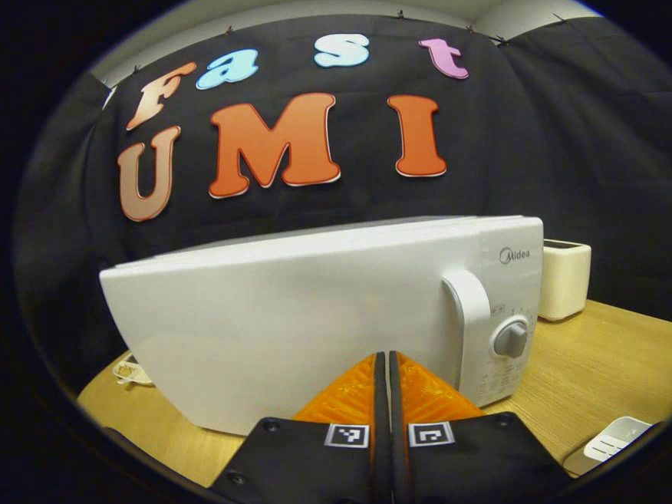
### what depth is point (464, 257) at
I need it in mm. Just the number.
140

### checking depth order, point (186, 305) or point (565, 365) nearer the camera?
point (186, 305)

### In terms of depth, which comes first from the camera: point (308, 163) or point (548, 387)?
point (548, 387)

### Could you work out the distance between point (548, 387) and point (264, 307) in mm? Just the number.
363

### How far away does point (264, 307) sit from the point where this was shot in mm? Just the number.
144

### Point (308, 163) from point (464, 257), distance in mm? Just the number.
573

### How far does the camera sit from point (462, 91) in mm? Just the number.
596

